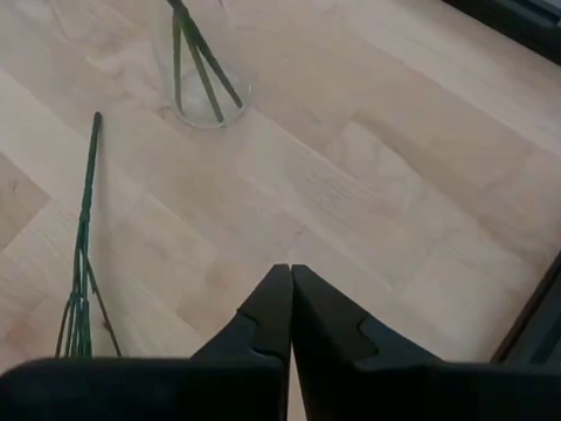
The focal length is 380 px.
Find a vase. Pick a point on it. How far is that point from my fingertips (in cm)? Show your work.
Where the fingertips would meet: at (293, 276), depth ≈ 10.9 cm
Vase: at (206, 87), depth ≈ 27.7 cm
Forward = object depth − fingertip depth = 27.7 − 10.9 = 16.8 cm
Right of the fingertips ≈ -4.7 cm
Down from the fingertips ≈ -11.0 cm
Total distance = √(forward² + right² + down²) = √(16.8² + (-4.7)² + (-11.0)²) = 20.6 cm
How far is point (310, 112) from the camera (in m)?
0.27
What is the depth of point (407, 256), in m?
0.24
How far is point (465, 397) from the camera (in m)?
0.04
